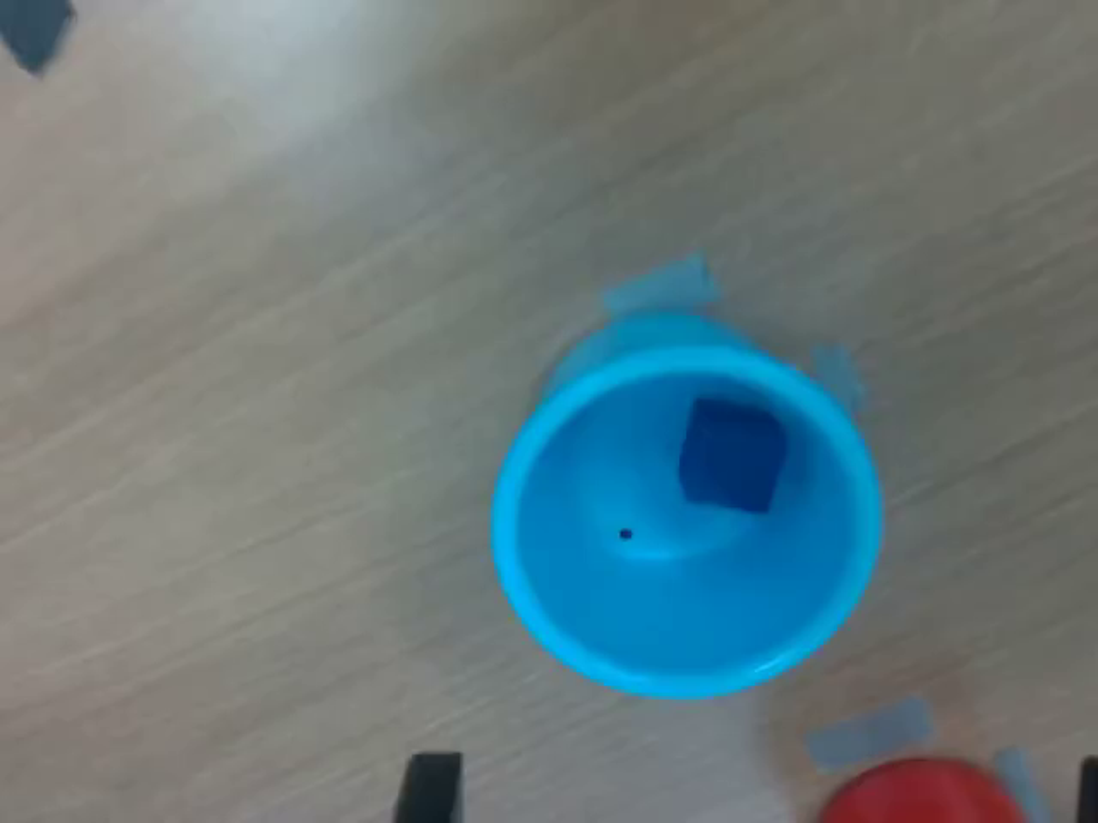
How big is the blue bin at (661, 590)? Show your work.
Physical size ≈ 9.9 cm
Opposite edges: (526, 421), (844, 618)
Size in the image = √((844 - 526)² + (618 - 421)²) = 374 px
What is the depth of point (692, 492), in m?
0.315
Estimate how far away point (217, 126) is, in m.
0.309
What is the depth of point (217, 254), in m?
0.323
